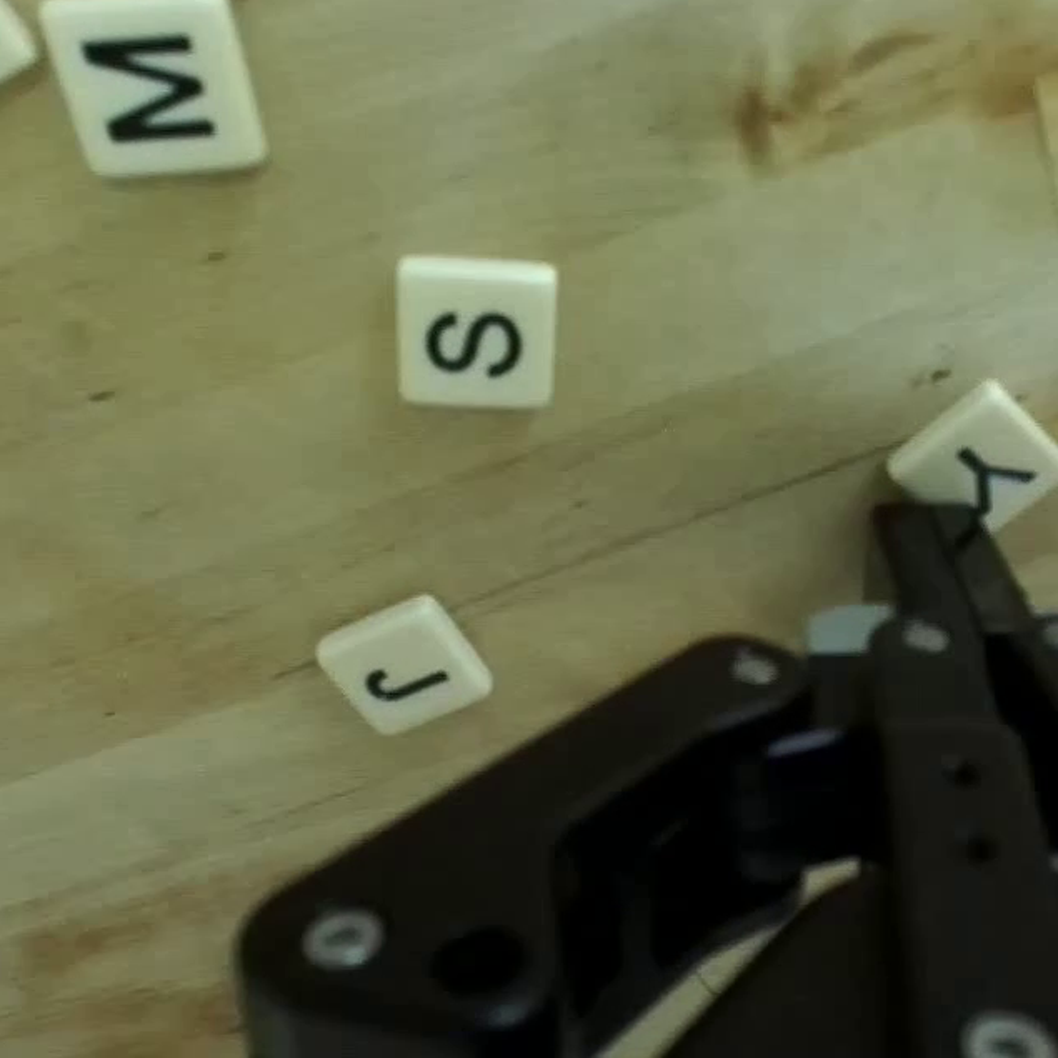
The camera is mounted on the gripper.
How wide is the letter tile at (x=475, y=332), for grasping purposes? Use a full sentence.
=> In reality, the letter tile at (x=475, y=332) is 0.019 m wide.
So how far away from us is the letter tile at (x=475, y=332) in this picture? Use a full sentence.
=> Along the camera's viewing axis, the letter tile at (x=475, y=332) is 0.149 m out.
